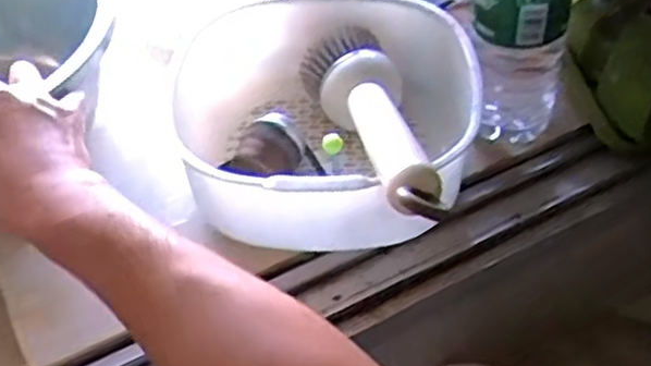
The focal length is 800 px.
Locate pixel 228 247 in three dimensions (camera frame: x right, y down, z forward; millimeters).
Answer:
(-65, 43, 525)

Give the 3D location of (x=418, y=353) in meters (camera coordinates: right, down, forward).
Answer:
(0.068, 0.125, 0.585)

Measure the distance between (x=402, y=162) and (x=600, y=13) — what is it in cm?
26.2

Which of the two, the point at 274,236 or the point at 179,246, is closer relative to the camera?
the point at 179,246

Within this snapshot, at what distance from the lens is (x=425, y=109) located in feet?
1.95

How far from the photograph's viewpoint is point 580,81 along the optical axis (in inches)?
22.91

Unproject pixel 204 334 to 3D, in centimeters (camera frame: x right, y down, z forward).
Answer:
(-5.7, 7.2, 37.0)

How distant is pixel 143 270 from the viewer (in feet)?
1.28

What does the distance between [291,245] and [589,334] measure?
26.2 centimetres

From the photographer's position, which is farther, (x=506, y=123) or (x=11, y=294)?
(x=506, y=123)

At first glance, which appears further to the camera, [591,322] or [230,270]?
[591,322]

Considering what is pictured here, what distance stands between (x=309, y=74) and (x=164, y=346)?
0.28 metres

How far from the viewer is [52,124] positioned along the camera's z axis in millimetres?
450

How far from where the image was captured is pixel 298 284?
1.726 ft

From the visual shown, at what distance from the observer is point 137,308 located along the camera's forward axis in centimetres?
38.7

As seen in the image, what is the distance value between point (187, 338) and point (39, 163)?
0.13 m

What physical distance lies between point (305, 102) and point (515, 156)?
6.45 inches

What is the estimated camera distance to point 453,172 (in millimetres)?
523

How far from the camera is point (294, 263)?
52.4cm

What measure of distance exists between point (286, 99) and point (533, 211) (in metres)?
0.21

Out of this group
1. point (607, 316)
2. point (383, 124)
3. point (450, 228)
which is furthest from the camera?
point (607, 316)

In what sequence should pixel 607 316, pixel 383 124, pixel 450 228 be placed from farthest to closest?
pixel 607 316, pixel 450 228, pixel 383 124

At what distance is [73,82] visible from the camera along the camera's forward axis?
0.51 meters
